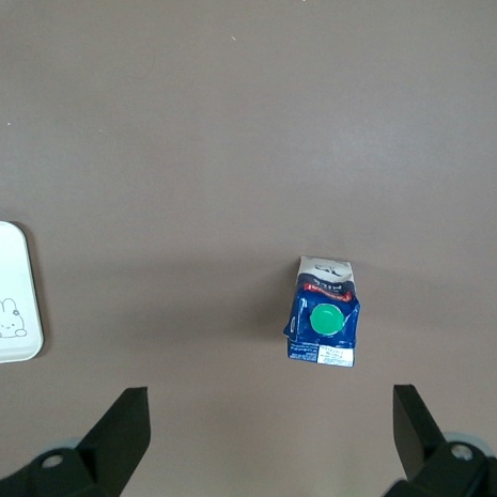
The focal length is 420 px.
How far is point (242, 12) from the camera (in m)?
0.588
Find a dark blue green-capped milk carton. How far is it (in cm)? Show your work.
Location: (325, 309)
Edges: (292, 307), (358, 315)
Span in the image = sqrt((358 - 292)^2 + (315 - 307)^2) = 66 px
Physical span ≈ 7.1 cm
Depth = focal length * physical span / span in the image = 420 * 7.1 / 66 = 45.2 cm
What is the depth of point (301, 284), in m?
0.476
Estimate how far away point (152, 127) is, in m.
0.611
